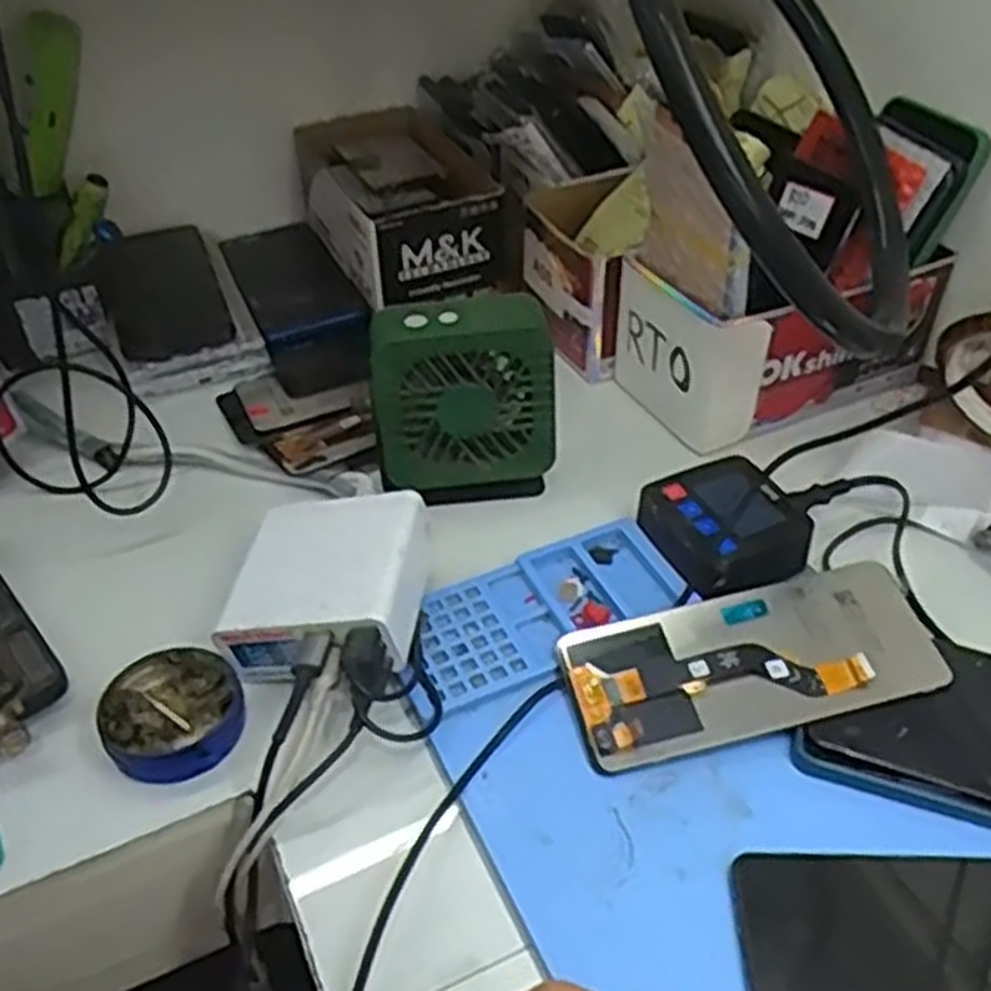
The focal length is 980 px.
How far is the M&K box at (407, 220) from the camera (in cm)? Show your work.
Edges: (304, 207), (520, 207)
Physical size ≈ 16.0 cm
Size in the image = 520 - 304 = 216 px
Distance = focal length * physical size / size in the image = 980 * 16.0 / 216 = 72.6 cm
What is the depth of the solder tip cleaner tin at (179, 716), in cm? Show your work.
Edges: (96, 715), (245, 715)
Physical size ≈ 6.8 cm
Size in the image = 245 - 96 = 149 px
Distance = focal length * physical size / size in the image = 980 * 6.8 / 149 = 44.7 cm
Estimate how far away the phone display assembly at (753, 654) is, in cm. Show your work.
Edges: (574, 709), (922, 621)
Physical size ≈ 16.3 cm
Size in the image = sqrt((922 - 574)^2 + (709 - 621)^2) = 359 px
Distance = focal length * physical size / size in the image = 980 * 16.3 / 359 = 44.5 cm
